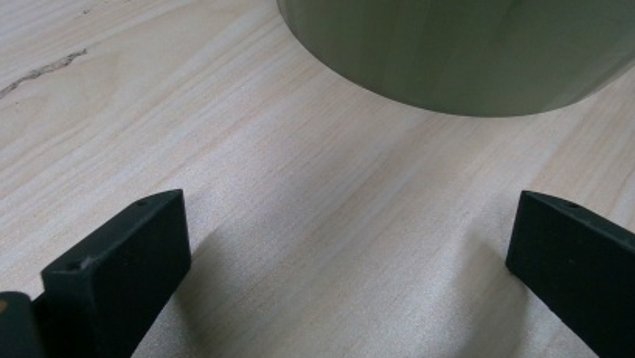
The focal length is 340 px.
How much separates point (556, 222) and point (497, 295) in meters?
0.03

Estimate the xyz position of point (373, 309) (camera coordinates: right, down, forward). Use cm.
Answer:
(1.5, 3.6, 9.2)

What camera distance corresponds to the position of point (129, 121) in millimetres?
120

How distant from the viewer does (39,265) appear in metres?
0.10

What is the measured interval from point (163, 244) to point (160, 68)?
0.09 m

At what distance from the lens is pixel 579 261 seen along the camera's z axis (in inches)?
2.72

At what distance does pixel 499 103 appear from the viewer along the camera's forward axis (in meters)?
0.11

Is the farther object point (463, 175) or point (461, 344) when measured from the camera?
point (463, 175)

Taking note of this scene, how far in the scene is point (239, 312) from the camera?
0.09 metres

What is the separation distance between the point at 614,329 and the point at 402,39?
84mm

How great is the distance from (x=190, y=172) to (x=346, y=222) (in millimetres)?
54

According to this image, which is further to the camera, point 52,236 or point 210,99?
point 210,99

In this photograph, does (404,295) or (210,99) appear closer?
(404,295)

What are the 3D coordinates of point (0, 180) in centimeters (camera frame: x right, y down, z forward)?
(-10.4, 0.1, 11.0)

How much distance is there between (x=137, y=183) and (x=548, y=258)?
11.7cm

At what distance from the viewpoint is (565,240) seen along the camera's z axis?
7.2cm

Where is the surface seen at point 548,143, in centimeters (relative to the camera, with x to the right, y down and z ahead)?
(8.0, -1.2, 11.6)

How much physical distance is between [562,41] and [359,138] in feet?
0.20

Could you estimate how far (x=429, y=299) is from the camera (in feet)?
0.30

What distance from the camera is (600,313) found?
66 millimetres

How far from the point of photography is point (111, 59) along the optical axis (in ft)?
0.44
